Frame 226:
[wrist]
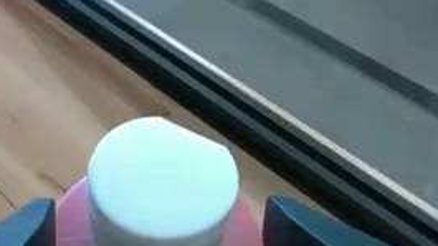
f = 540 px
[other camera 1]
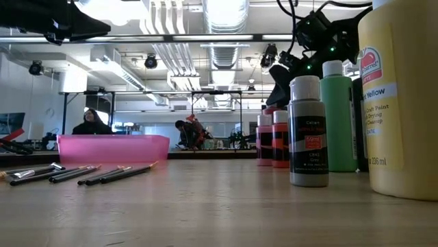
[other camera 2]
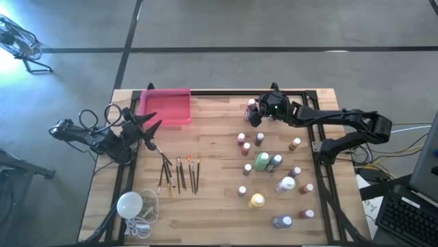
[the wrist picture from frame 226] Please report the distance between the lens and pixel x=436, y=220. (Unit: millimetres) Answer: About 278 mm.
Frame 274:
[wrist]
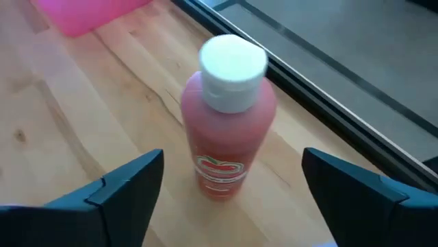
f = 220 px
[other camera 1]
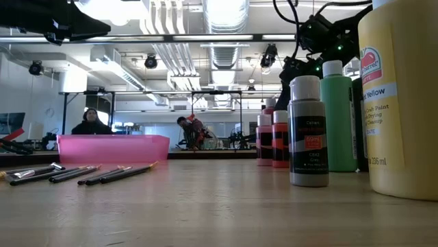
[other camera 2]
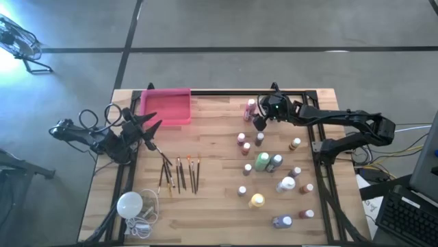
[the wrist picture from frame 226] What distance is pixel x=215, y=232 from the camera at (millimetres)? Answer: Looks like 95 mm.
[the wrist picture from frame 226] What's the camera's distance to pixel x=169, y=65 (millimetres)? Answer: Depth: 324 mm.
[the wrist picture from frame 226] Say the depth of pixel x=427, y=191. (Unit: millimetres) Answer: About 1395 mm from the camera.
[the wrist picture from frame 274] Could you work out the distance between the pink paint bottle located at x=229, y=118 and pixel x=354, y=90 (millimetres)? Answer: Approximately 1534 mm.
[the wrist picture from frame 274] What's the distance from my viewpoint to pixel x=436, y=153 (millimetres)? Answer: Approximately 1159 mm.
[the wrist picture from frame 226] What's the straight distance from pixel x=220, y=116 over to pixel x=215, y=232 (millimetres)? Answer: It comes to 216 mm.
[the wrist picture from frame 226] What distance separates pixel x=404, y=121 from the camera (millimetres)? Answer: The camera is 1538 mm from pixel x=404, y=121.
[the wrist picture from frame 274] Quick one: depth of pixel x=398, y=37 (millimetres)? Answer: Approximately 1621 mm.
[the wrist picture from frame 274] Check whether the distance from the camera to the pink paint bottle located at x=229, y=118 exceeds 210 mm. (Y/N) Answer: N.
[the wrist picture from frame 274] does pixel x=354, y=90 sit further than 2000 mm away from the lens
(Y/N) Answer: N.
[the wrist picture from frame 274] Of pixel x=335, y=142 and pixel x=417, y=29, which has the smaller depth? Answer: It looks like pixel x=335, y=142 is nearer.
